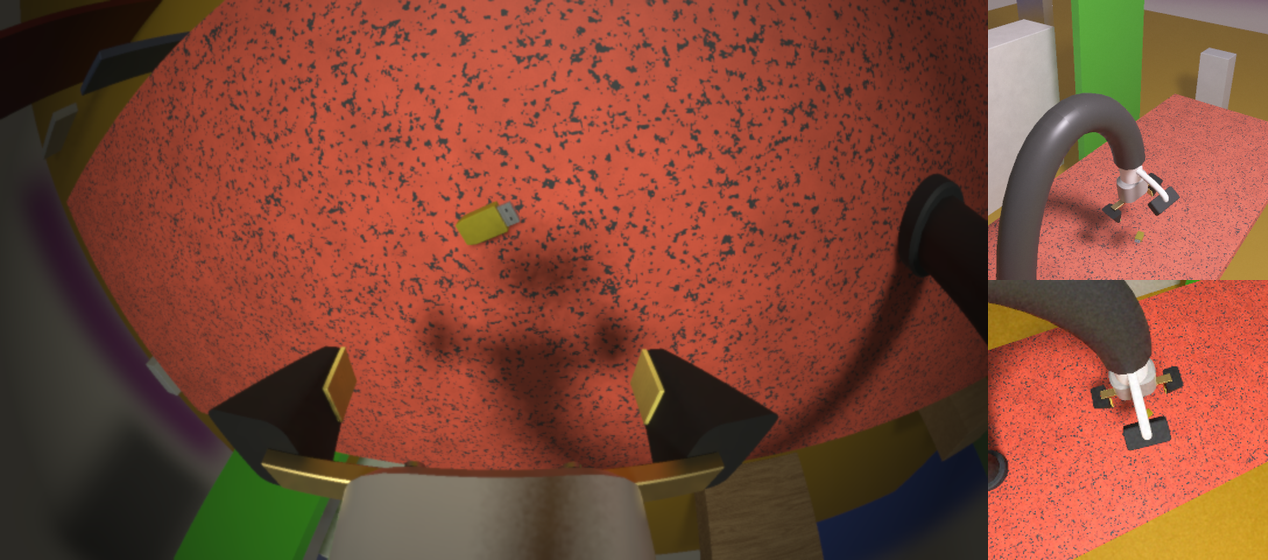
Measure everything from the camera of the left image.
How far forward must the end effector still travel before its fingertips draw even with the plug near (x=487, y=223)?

That'd be 4.7 in.

